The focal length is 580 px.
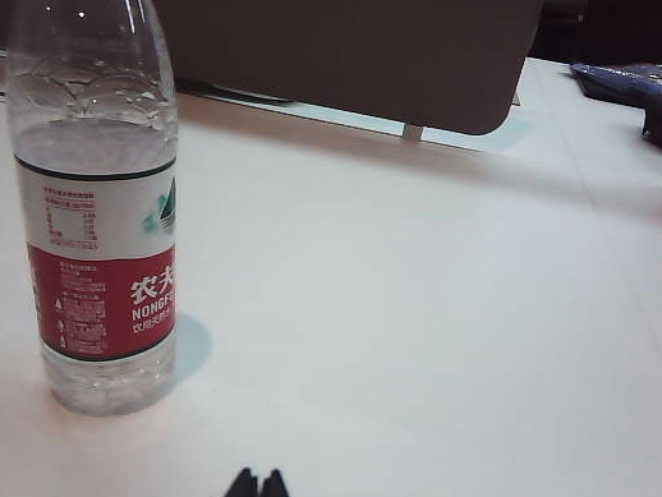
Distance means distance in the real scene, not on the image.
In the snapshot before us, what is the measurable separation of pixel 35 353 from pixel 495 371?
0.266 m

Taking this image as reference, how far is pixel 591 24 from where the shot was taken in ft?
9.302

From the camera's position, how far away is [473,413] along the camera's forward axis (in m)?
0.322

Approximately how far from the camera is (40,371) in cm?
30.1

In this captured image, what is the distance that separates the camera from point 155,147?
23.0 cm

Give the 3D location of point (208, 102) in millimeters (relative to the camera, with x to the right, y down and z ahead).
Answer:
(-154, -183, 736)

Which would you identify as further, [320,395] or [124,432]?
[320,395]

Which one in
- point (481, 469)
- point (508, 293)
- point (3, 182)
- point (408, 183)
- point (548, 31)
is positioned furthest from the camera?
point (548, 31)

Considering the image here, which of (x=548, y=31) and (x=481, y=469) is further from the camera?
(x=548, y=31)

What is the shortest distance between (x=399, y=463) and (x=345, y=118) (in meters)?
0.546

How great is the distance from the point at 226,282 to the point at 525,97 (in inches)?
30.29

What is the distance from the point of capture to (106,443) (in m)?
0.268

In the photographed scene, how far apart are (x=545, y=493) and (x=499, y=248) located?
25.3 cm

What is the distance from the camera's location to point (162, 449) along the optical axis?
10.63 inches

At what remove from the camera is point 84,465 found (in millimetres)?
256

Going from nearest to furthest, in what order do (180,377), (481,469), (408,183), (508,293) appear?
1. (481,469)
2. (180,377)
3. (508,293)
4. (408,183)

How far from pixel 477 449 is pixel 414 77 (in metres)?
0.478

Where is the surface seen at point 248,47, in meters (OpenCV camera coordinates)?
(-0.097, -0.236, 0.693)

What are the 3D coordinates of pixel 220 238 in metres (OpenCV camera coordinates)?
(-0.086, -0.008, 0.448)

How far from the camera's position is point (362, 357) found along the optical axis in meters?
0.350

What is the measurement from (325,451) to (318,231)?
229 millimetres

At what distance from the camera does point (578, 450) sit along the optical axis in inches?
12.23

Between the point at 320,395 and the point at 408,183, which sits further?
the point at 408,183
